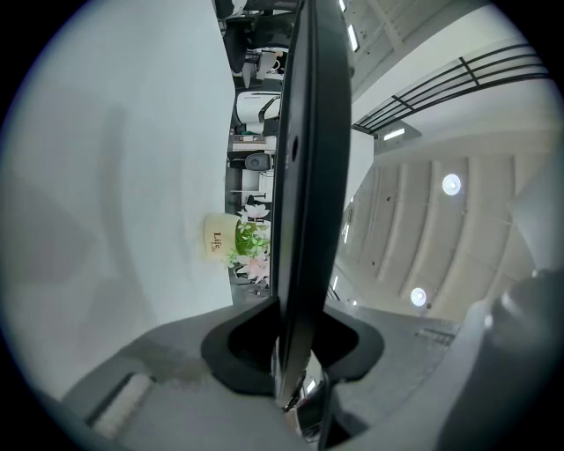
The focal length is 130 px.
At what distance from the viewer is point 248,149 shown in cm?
222.6

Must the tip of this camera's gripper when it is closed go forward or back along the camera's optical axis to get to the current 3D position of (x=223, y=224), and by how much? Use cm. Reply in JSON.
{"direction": "forward", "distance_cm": 18.0}

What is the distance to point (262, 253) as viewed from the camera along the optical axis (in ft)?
0.884

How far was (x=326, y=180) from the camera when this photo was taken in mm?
59

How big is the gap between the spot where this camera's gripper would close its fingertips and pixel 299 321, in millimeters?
42

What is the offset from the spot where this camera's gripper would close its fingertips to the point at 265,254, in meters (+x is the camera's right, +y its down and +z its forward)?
(-0.048, 0.002, 0.164)

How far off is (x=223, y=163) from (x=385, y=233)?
598.0cm

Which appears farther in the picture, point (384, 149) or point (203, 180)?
point (384, 149)

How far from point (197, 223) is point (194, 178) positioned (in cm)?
9.4

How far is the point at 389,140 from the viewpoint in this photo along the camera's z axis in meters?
3.291

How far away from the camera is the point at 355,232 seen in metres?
6.219

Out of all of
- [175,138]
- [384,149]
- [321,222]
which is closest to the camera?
[321,222]

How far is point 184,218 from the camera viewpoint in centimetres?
20.7

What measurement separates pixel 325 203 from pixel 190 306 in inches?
12.14

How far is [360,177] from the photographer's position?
2.947 meters

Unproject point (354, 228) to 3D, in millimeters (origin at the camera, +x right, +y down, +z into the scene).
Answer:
(3520, 35, 6289)

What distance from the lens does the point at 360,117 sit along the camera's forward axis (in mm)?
2071

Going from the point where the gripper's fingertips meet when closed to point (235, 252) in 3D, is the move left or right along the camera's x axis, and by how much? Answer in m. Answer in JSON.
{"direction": "left", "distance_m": 0.123}

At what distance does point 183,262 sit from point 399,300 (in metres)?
6.123

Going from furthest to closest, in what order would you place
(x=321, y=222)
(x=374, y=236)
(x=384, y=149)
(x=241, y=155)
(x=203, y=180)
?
(x=374, y=236), (x=384, y=149), (x=241, y=155), (x=203, y=180), (x=321, y=222)

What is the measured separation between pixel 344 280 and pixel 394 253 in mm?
3174

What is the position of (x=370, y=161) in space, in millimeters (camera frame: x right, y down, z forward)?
(2176, -1692, 2847)

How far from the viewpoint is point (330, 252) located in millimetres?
64

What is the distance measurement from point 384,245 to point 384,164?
3.231 metres

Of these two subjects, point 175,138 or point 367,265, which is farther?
point 367,265

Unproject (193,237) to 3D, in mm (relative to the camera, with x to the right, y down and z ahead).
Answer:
(-186, 19, 240)

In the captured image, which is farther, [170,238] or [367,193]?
[367,193]
